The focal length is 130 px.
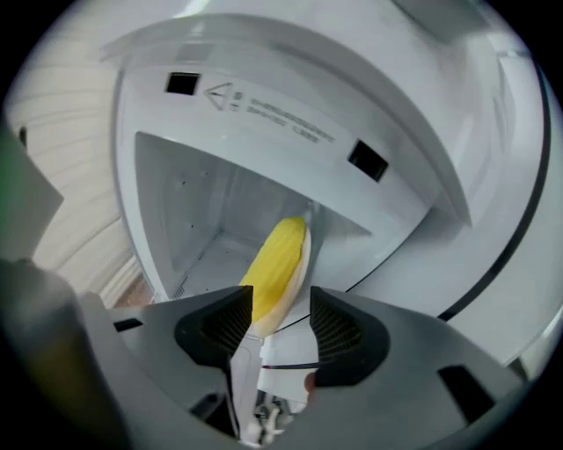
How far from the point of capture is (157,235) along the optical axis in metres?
0.16

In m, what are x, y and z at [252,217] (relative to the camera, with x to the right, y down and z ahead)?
(-0.082, -0.017, 0.369)

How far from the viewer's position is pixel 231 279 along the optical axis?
304 millimetres

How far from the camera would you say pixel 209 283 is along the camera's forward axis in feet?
0.88

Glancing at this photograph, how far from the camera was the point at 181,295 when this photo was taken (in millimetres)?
213

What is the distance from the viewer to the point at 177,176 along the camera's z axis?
16.0cm

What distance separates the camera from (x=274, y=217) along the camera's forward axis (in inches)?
13.98

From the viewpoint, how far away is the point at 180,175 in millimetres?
167

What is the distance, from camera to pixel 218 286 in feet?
0.90

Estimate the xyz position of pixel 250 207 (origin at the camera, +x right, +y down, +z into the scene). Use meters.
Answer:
(-0.084, -0.043, 0.353)

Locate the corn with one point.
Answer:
(276, 269)
